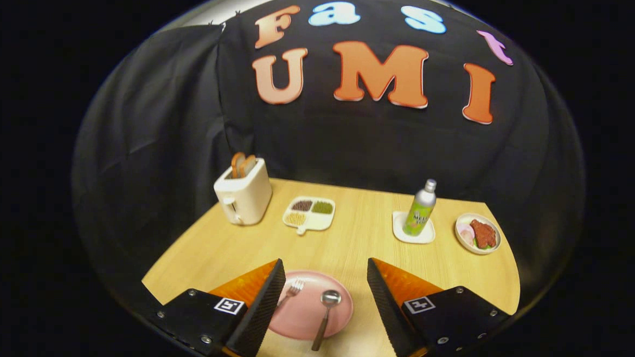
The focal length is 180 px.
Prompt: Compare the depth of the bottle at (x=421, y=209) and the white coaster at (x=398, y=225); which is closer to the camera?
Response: the bottle

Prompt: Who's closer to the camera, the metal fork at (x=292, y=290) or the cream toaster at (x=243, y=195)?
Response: the metal fork

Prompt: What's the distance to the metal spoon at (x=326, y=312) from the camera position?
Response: 0.259 m

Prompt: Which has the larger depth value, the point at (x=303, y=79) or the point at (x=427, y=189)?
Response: the point at (x=303, y=79)

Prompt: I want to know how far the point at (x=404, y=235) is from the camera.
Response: 0.452 m

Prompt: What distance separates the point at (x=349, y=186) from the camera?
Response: 0.809 m

